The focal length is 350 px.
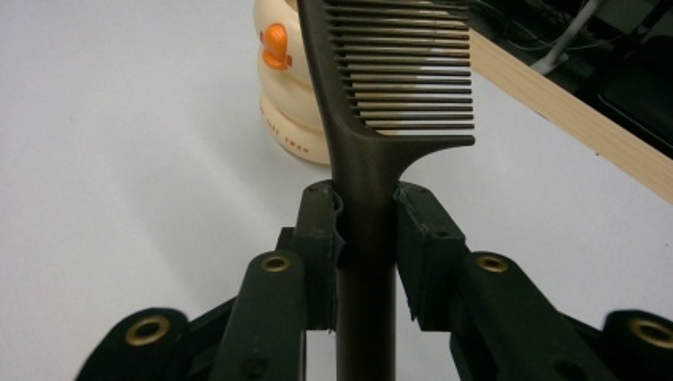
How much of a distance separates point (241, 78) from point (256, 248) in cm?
14.8

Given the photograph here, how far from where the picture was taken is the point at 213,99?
26.3cm

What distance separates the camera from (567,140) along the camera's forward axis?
0.288m

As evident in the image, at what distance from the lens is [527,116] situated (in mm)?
298

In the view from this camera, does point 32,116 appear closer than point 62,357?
No

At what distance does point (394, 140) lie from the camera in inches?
3.69

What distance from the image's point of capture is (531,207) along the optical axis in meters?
0.247

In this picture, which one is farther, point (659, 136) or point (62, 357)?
point (659, 136)

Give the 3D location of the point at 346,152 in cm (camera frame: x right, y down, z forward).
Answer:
(0.3, -1.0, 9.4)

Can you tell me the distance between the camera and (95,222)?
200mm

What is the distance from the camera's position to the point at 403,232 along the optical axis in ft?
0.292

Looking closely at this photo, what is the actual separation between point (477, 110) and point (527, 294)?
26.4cm

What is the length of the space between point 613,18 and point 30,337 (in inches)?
67.52

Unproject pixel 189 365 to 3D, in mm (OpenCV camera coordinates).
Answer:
(-26, 31, 61)

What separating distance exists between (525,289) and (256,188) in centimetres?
18.7

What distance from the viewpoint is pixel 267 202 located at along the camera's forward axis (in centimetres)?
22.2

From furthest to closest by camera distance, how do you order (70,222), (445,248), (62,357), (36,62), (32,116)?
(36,62)
(32,116)
(70,222)
(62,357)
(445,248)
